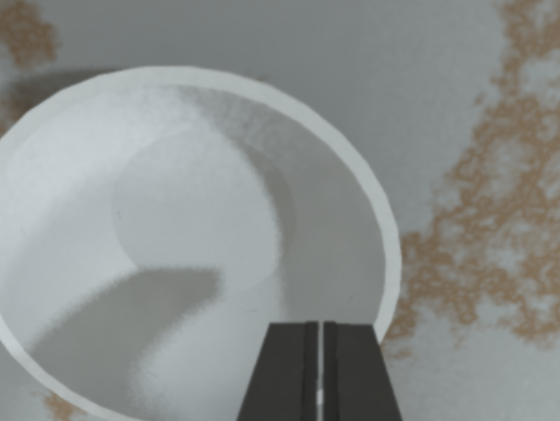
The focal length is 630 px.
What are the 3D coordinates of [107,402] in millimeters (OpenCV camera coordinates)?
(-37, 42, 139)

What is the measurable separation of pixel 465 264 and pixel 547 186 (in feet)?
0.088

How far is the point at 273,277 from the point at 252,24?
2.31 inches

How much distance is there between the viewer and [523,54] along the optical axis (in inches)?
5.20

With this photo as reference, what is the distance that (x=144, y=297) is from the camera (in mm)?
153

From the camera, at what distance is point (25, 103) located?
0.139 m

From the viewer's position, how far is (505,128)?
0.457ft

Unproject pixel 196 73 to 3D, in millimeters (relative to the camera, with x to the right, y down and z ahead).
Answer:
(-14, -22, 105)

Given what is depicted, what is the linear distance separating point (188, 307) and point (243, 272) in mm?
16

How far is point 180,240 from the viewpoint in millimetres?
149

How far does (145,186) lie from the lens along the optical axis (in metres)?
0.143

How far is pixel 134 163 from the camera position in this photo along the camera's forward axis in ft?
0.460

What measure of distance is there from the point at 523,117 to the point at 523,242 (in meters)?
0.032

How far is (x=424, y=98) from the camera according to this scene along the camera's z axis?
13.7cm
